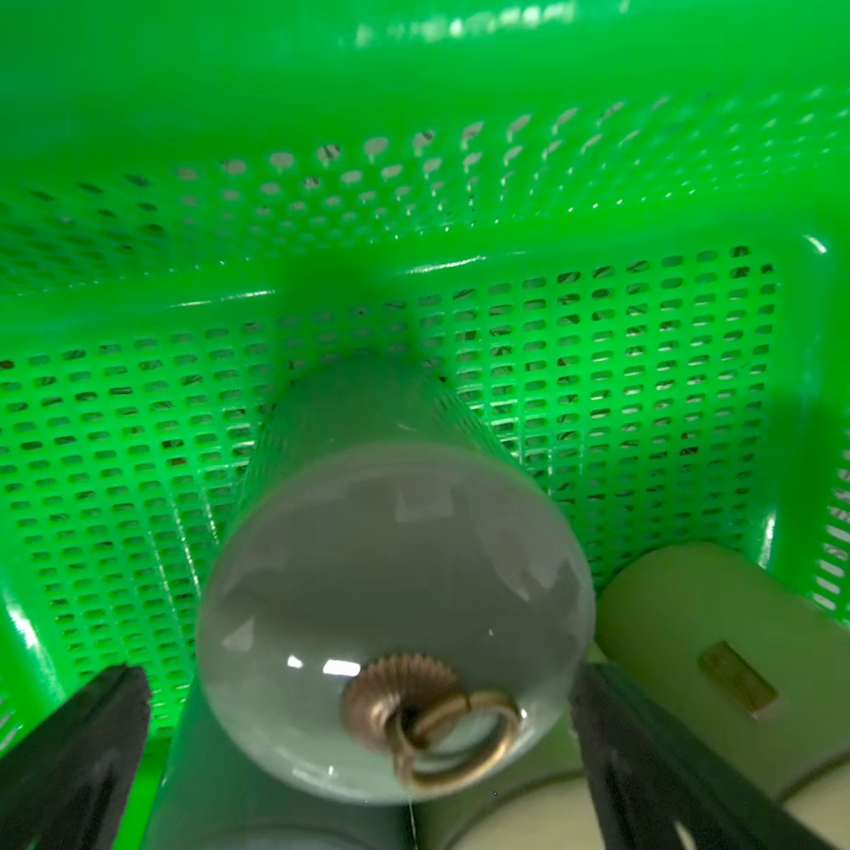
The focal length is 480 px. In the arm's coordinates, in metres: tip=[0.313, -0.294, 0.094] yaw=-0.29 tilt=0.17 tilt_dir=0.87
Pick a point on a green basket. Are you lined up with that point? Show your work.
Green basket: pixel (714, 231)
Where the gripper would land: (378, 689)
Offset right in the picture ~ 0.112 m
Offset up in the picture ~ 0.083 m
Picture right, in the arm's axes = (cos(yaw), sin(yaw)) = (cos(-0.29), sin(-0.29)) = (0.958, -0.286)
Picture up, in the arm's axes = (-sin(yaw), cos(yaw)) = (0.286, 0.958)
Move = offset right * picture right + offset up * picture up = 0.112 * (0.958, -0.286) + 0.083 * (0.286, 0.958) = (0.131, 0.047) m
New position = tip + move = (0.313, -0.294) + (0.131, 0.047) = (0.444, -0.247) m
Distance to move = sqrt(0.131**2 + 0.047**2) = 0.139 m
Lined up (within 0.02 m)? 0.139 >= 0.02, so no
